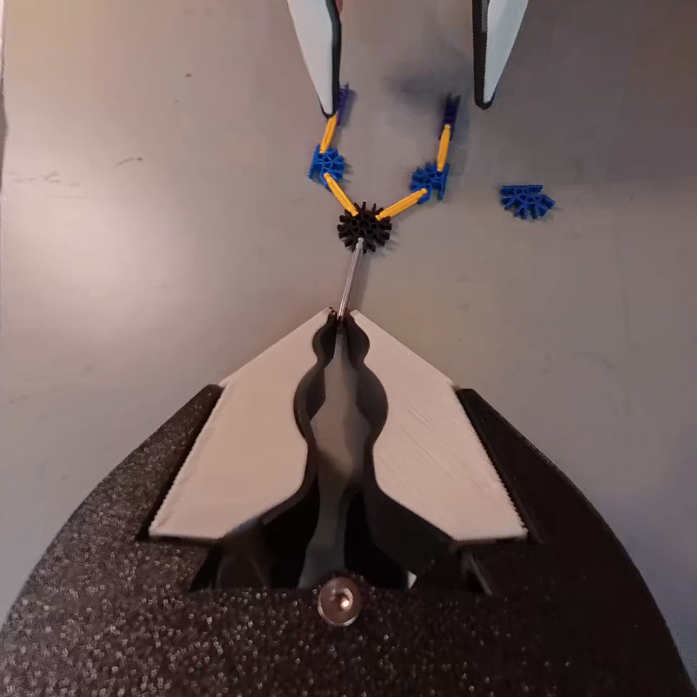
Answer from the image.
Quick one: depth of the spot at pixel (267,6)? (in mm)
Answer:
around 210 millimeters
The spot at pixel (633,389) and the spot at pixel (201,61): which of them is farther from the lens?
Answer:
the spot at pixel (201,61)
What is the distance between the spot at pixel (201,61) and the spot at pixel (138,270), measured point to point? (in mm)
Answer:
around 118 millimeters
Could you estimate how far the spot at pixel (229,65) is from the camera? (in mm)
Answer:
around 199 millimeters
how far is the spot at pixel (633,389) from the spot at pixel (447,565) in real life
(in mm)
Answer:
around 125 millimeters
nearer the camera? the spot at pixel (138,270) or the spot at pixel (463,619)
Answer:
the spot at pixel (463,619)
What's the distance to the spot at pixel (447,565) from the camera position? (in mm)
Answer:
around 59 millimeters
